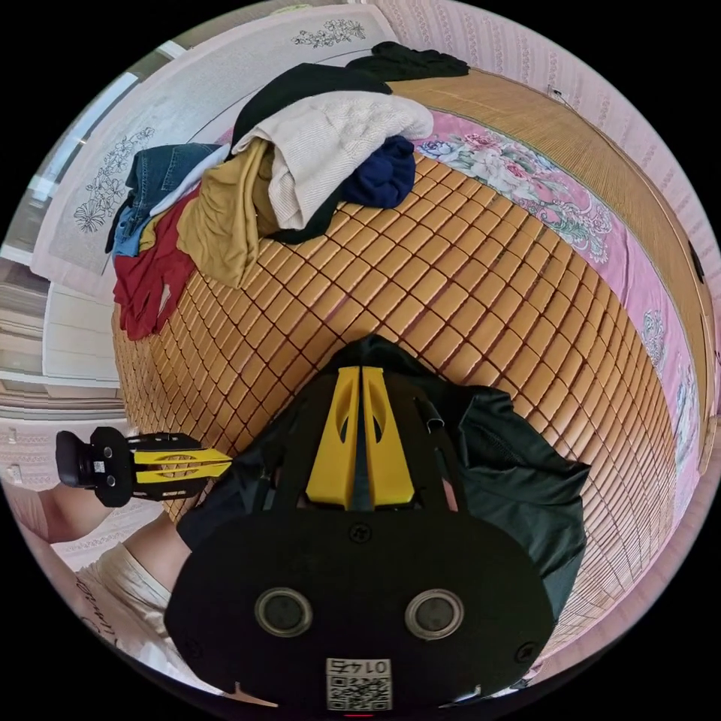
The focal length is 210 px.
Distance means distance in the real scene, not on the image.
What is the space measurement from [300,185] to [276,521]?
8.72 inches

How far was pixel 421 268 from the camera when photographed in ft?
0.550

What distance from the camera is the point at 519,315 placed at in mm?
144

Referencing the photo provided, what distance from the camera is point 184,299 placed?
0.239 m

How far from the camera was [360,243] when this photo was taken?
18.1 centimetres

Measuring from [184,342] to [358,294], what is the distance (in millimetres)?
253

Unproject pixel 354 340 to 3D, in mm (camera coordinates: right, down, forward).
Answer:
(-6, -23, 175)

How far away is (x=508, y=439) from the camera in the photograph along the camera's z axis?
0.440ft

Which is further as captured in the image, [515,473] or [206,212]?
[206,212]

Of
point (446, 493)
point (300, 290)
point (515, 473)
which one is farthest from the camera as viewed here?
point (300, 290)

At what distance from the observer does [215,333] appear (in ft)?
0.695

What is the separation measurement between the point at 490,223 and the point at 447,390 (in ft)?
0.559

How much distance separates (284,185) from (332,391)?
19.1 centimetres

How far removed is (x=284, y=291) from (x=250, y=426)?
0.141 meters

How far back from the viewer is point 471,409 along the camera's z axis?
0.459 ft

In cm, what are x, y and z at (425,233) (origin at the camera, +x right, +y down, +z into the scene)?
(6.0, -12.6, 16.9)

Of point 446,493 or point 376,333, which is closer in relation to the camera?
point 446,493

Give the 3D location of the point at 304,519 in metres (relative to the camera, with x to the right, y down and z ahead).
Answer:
(-0.015, 0.040, 0.046)

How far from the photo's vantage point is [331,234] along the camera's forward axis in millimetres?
188

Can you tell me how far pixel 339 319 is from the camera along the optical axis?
18.0cm

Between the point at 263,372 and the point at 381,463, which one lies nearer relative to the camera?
the point at 381,463

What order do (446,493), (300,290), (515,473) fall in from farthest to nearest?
(300,290)
(515,473)
(446,493)

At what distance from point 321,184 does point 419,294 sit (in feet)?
0.429
